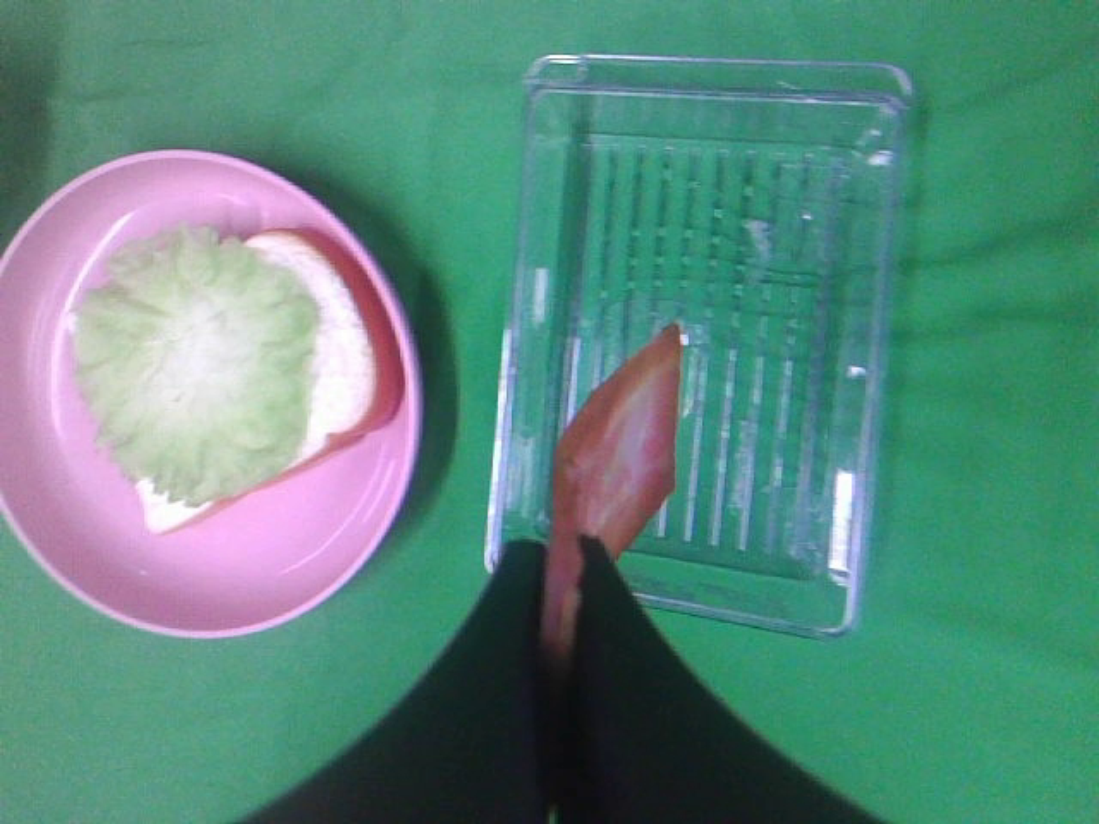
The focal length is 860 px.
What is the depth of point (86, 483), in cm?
39.5
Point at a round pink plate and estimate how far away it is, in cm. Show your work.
Pixel: (242, 570)
Opposite edges: (211, 153), (211, 636)
Apparent span = 636 − 153 = 483 px
Physical span ≈ 19.8 cm
Distance from the camera = focal length × physical span ÷ apparent span = 860 × 19.8 ÷ 483 = 35.3 cm
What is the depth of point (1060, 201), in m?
0.320
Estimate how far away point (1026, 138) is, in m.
0.321
